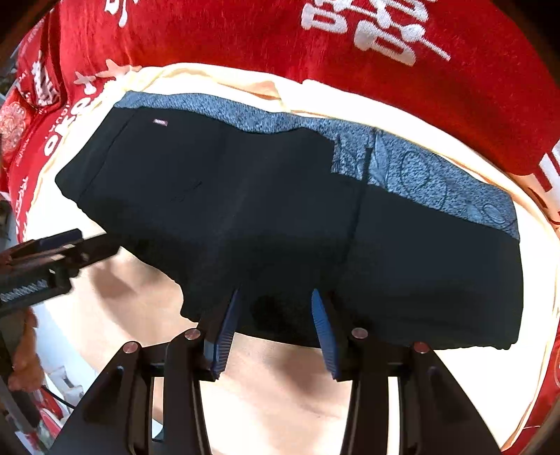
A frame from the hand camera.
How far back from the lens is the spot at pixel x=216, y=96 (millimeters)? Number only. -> 215
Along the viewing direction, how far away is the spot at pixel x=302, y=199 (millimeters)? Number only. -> 161
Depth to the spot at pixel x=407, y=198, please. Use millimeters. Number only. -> 149
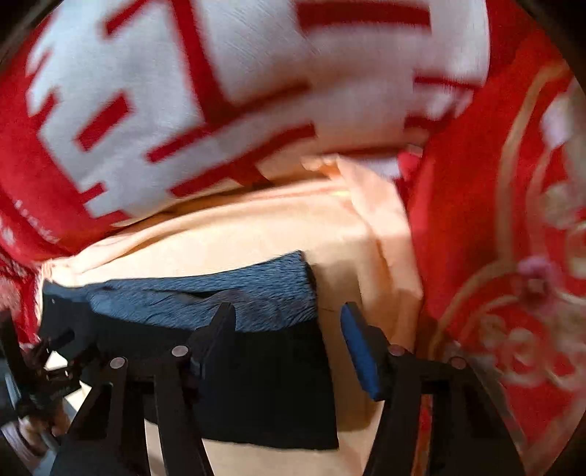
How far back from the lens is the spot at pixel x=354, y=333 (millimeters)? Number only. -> 96
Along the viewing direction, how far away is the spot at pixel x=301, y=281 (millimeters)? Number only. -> 178
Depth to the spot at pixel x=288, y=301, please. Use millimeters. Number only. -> 177
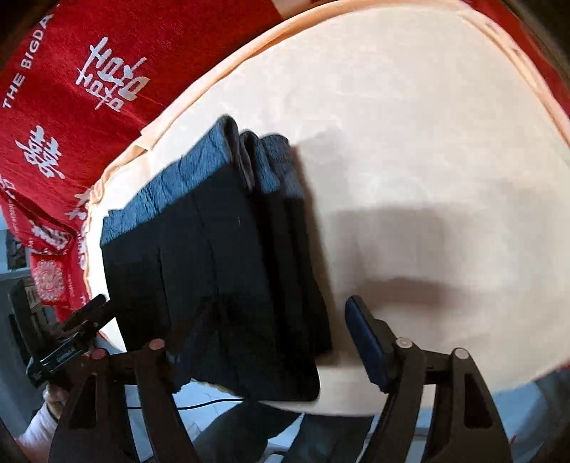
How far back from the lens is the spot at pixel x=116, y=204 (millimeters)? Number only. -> 361
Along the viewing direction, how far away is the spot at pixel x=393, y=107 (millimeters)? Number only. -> 129
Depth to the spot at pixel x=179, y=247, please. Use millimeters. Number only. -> 151
